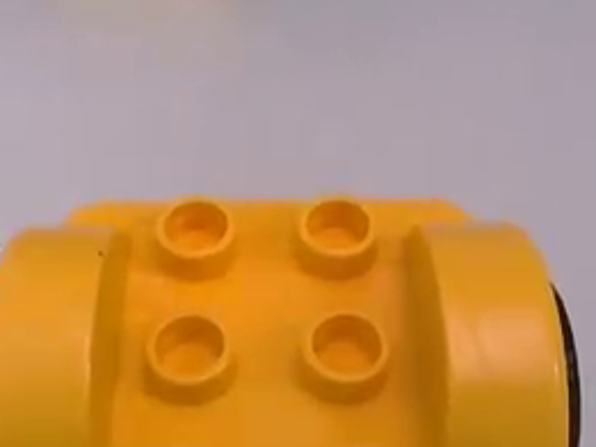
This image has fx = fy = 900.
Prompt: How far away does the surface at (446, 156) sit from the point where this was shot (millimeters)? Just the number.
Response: 142

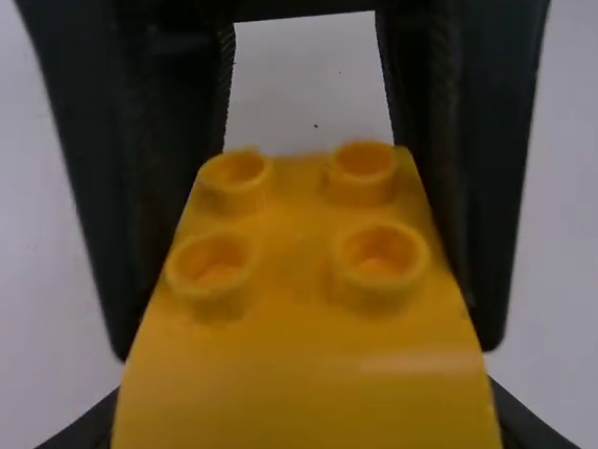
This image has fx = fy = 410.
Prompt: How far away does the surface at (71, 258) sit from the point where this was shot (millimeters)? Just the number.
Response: 124

